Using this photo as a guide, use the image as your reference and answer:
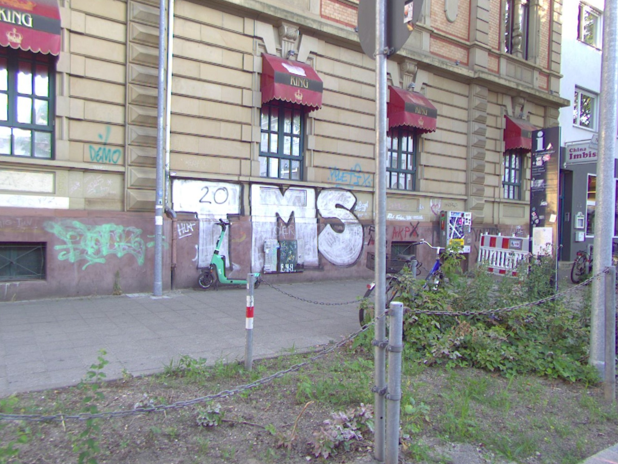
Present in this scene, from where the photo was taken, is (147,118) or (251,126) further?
(251,126)

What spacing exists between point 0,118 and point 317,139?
5.77m

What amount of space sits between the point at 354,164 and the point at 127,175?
5.15 metres

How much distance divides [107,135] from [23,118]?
3.95 ft

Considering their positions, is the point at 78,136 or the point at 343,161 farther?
the point at 343,161

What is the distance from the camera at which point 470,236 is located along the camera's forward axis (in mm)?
12775

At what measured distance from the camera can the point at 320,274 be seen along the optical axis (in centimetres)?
974

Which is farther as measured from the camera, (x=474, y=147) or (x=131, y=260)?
(x=474, y=147)

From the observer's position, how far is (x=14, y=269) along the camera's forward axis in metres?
6.25

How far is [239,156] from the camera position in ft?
28.0

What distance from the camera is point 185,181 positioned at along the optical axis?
7925mm

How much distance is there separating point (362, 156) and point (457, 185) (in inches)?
137

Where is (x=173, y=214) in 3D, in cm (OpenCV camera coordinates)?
(-237, -30, 771)

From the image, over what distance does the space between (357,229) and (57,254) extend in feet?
20.3

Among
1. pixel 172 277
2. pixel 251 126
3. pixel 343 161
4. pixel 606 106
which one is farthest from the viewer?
pixel 343 161

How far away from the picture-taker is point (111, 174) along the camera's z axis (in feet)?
23.3

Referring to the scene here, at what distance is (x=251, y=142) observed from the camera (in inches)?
341

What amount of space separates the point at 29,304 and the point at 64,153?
7.25 feet

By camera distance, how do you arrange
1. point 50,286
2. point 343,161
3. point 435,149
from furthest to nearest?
point 435,149, point 343,161, point 50,286

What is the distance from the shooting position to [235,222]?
8.38 m

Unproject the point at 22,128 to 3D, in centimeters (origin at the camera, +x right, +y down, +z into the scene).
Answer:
(-427, -149, 637)

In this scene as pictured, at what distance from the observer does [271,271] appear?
29.3 feet

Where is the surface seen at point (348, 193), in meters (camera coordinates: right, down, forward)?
(0.85, -0.83, 10.31)
